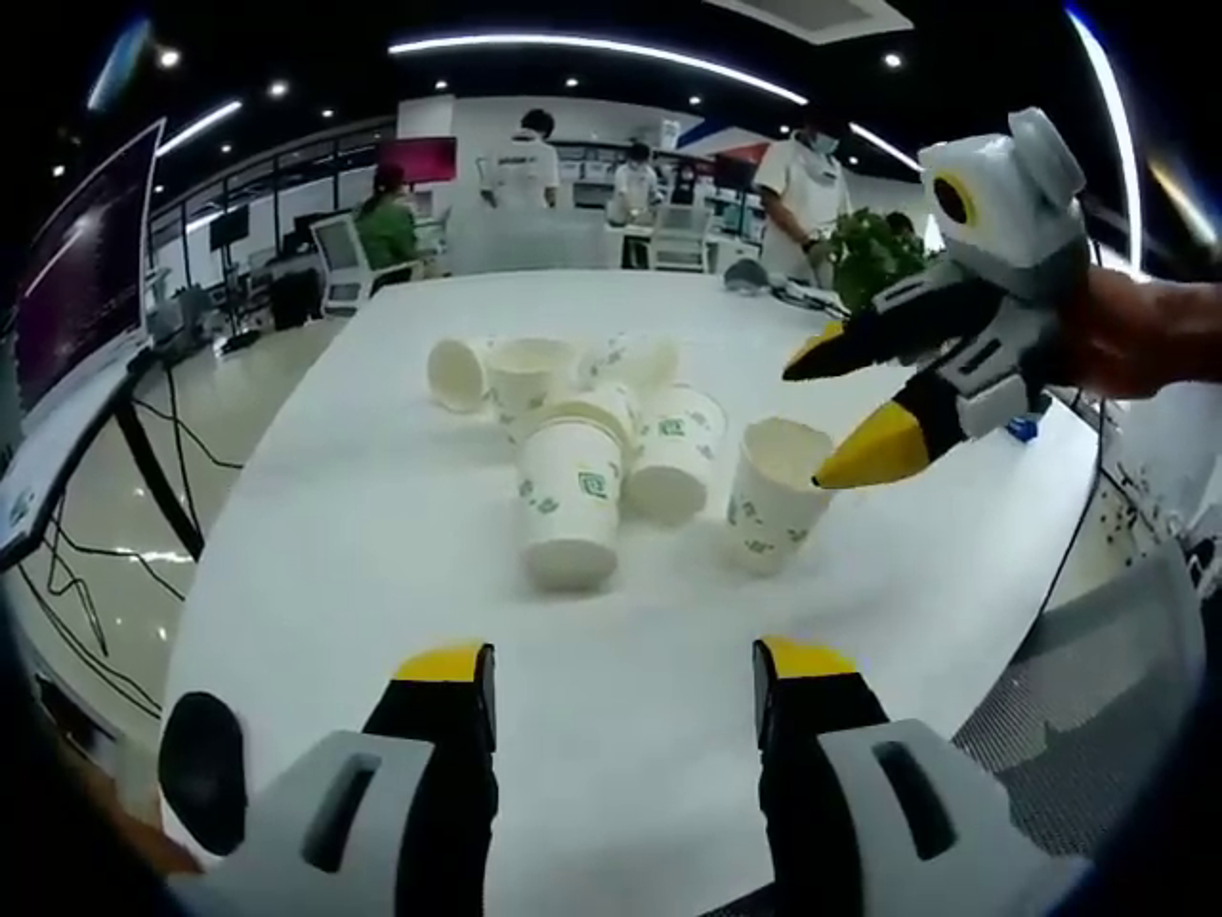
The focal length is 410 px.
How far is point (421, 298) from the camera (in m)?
0.761
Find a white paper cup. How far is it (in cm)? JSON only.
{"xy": [569, 469], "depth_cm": 22.7}
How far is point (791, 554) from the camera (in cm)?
24.1
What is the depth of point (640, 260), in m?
2.879
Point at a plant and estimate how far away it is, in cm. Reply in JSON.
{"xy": [871, 256], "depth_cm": 61.3}
